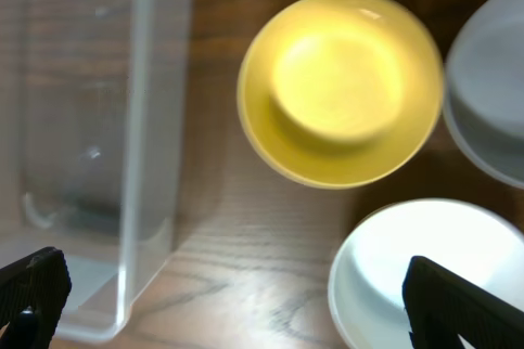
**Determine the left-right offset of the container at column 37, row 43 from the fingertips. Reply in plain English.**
Roughly 17.6cm left for the container at column 37, row 43.

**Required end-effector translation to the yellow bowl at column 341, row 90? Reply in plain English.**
Estimate: 7.8cm right, 0.7cm up and 17.8cm forward.

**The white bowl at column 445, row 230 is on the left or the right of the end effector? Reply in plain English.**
Confirmed: right.

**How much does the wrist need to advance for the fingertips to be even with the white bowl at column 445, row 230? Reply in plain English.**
About 12.8cm, forward only.

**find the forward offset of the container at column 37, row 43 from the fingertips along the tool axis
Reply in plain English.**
25.4cm ahead.

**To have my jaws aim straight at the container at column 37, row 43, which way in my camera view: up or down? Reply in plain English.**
Head up to aim at the container at column 37, row 43.

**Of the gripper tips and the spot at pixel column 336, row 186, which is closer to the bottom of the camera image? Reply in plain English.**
The gripper tips are nearer the bottom of the camera image than the spot at pixel column 336, row 186.

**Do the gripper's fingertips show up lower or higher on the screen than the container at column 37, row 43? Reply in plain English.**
The gripper's fingertips are lower in the camera image.

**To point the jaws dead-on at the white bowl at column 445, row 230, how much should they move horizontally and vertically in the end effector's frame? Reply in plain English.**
Shift 14.8cm right and 7.9cm down.

